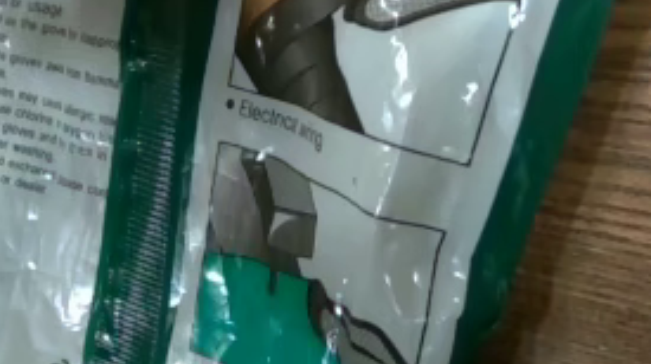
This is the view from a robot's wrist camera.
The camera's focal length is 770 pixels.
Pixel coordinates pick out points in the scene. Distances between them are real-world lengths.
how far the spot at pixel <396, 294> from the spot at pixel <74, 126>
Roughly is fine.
0.08 m.

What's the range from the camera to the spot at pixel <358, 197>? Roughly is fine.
0.10 m.

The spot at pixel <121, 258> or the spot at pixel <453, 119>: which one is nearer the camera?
The spot at pixel <453, 119>.

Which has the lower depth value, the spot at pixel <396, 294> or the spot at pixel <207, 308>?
The spot at pixel <396, 294>.

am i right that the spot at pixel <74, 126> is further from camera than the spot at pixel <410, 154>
Yes.

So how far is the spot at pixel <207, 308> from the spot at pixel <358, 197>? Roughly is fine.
0.04 m.

